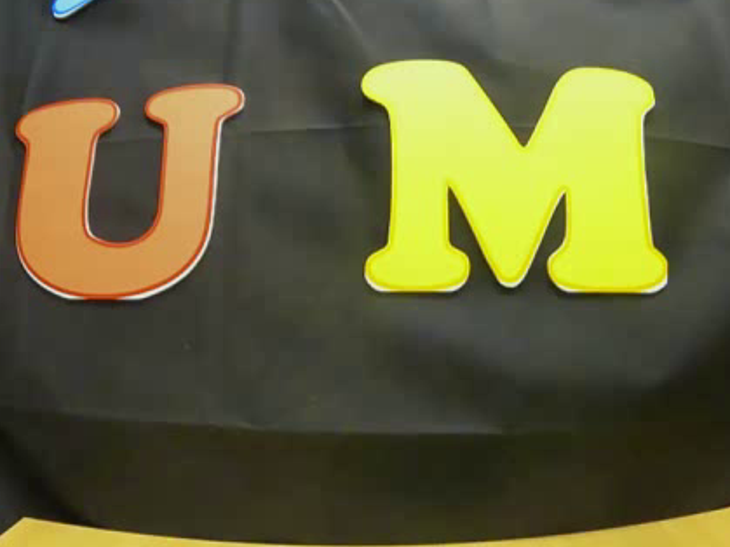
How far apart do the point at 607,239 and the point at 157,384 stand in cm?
50.8

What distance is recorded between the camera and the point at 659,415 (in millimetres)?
546

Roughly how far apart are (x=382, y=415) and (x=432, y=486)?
11.0 centimetres

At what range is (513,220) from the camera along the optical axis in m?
0.567

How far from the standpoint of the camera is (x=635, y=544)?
51.7 centimetres

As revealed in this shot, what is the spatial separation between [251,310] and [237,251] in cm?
7.3

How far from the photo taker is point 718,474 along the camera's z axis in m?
0.562

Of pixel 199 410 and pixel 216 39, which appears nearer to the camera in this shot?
pixel 199 410

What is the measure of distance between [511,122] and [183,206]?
370 mm

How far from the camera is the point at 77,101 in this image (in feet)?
1.947

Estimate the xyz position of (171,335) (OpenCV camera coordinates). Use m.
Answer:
(-0.203, 0.071, 0.557)

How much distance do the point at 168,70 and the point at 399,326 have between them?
0.439 meters

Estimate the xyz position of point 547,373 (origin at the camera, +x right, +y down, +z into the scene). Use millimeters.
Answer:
(191, 113, 547)

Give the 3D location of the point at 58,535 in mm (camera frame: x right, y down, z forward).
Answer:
(-358, 338, 509)

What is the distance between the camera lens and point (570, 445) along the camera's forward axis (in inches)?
21.65

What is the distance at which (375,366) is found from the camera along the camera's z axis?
1.824 ft

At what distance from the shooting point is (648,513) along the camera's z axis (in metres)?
0.564

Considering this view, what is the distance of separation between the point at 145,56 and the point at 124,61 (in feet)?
0.090

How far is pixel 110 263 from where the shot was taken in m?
0.566

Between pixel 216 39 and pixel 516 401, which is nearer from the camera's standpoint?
pixel 516 401

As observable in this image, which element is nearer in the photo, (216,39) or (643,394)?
(643,394)
